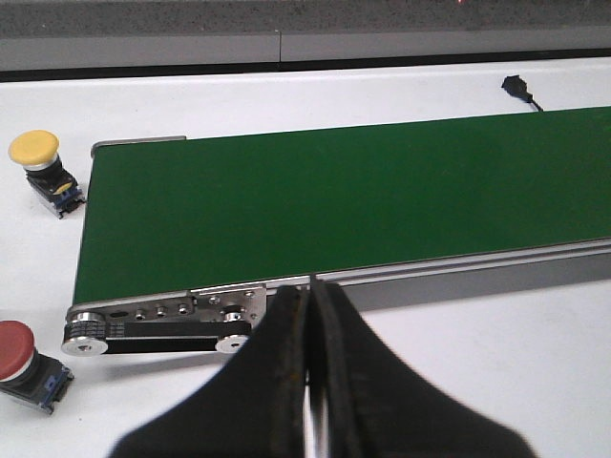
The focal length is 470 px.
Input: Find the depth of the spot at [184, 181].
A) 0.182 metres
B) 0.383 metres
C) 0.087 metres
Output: B
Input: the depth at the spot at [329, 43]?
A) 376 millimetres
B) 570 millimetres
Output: B
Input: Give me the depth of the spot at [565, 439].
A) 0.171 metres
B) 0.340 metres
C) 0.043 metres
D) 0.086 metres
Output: B
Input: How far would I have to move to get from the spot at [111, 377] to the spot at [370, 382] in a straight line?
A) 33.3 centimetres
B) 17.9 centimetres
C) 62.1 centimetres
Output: A
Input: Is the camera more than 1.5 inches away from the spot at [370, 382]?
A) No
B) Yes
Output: B
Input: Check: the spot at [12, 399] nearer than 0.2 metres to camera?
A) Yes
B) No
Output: B
